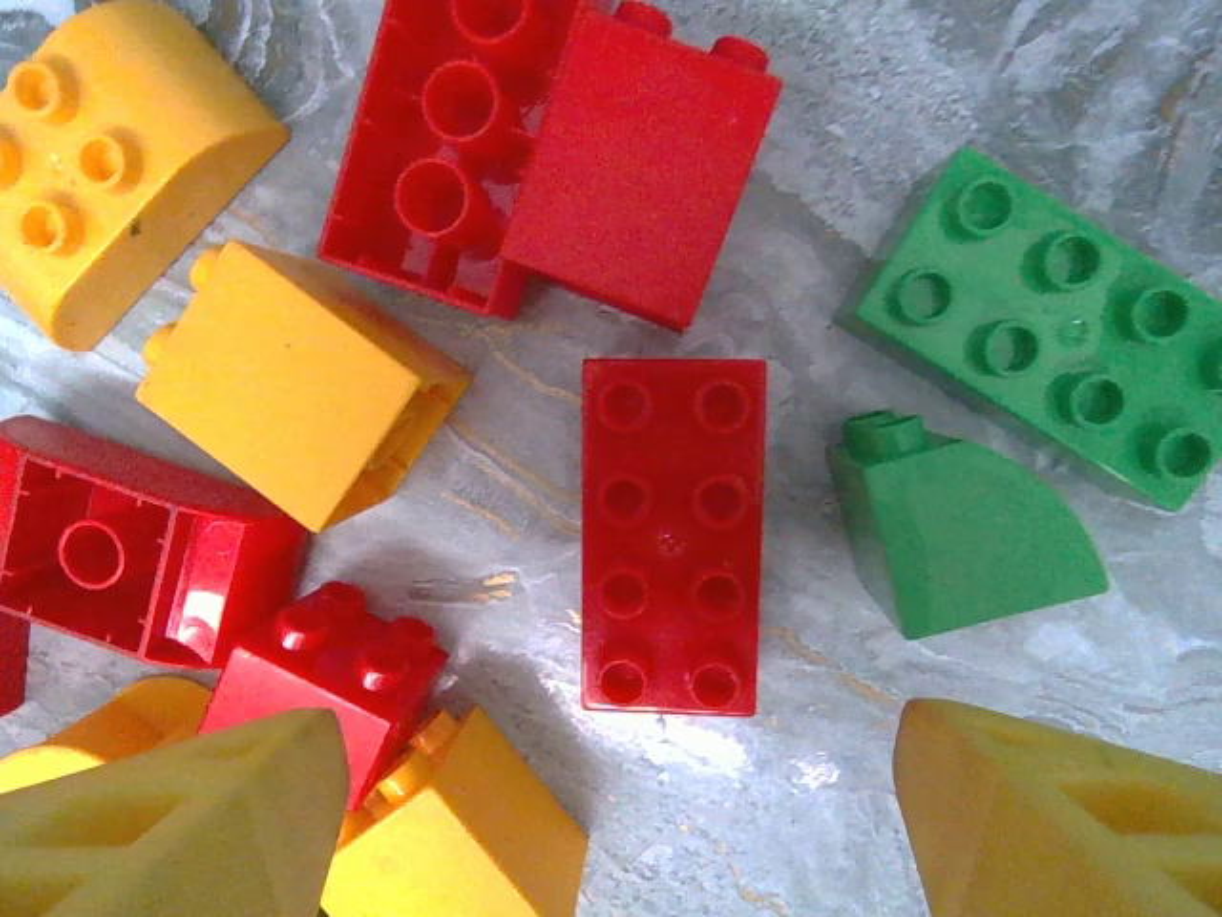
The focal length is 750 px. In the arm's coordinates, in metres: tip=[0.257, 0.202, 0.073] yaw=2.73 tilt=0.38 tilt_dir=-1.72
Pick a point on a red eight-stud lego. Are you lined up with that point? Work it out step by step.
Red eight-stud lego: at (671, 535)
Spot straight below the gripper: (642, 645)
Gap right in the image ≈ 0.006 m
Gap up in the image ≈ 0.020 m
Image right, in the arm's axes = (cos(yaw), sin(yaw)) = (cos(2.73), sin(2.73)) = (-0.916, 0.400)
Image up, in the arm's axes = (-sin(yaw), cos(yaw)) = (-0.400, -0.916)
Move = gap right × image right + gap up × image up = 0.006 × (-0.916, 0.400) + 0.020 × (-0.400, -0.916) = (-0.013, -0.016) m
New position = tip + move = (0.257, 0.202) + (-0.013, -0.016) = (0.244, 0.186) m
Distance to move = √((-0.013)² + (-0.016)²) = 0.021 m
Lined up (within 0.02 m)? 0.021 ≥ 0.02, so no
